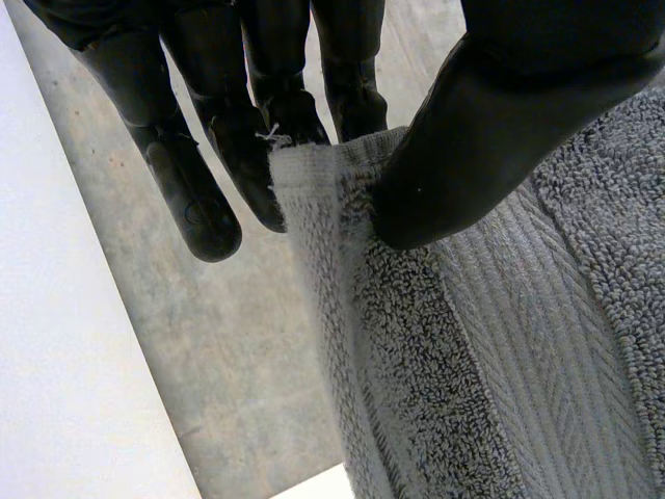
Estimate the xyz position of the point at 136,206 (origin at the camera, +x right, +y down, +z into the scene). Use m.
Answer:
(-0.294, -0.070, 0.607)

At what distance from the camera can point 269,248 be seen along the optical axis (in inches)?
24.68

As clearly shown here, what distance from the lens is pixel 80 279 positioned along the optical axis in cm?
51.8

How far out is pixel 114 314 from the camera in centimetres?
55.4

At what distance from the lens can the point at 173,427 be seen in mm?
589

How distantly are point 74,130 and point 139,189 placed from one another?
0.425ft

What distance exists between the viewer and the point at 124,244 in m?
0.601

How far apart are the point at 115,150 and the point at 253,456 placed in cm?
50.2

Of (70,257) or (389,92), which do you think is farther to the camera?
(389,92)

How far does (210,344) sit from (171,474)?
0.174 m

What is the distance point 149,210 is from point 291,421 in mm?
383

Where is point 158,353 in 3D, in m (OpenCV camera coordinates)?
(-0.257, 0.149, 0.597)

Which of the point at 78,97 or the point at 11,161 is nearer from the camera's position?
the point at 11,161

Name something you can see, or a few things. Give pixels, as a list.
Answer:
- towel (499, 352)

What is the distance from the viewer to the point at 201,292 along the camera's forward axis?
2.002 ft

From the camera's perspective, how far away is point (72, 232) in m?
0.547

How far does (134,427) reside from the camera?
48.6 centimetres
